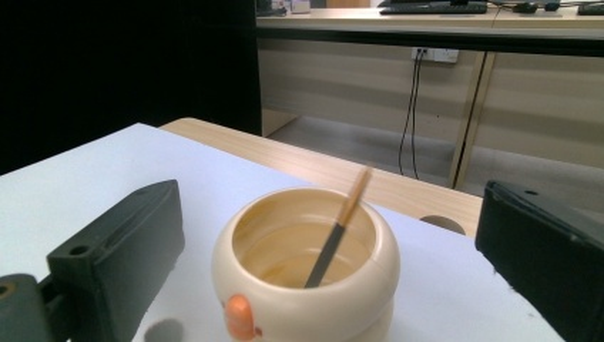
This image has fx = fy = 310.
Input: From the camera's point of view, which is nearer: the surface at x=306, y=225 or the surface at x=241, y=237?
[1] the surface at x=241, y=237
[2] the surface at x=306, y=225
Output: 1
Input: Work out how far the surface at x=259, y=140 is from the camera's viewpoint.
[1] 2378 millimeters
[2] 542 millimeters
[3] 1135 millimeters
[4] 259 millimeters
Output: 2
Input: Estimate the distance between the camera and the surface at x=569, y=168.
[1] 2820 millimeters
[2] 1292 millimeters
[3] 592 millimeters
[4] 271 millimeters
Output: 2
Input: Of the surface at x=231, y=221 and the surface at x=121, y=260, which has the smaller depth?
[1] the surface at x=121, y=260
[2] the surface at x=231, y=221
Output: 1
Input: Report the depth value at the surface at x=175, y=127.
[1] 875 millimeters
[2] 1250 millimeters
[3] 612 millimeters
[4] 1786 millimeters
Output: 3
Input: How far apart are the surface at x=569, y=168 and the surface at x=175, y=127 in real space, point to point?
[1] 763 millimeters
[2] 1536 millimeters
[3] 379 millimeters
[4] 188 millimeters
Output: 2
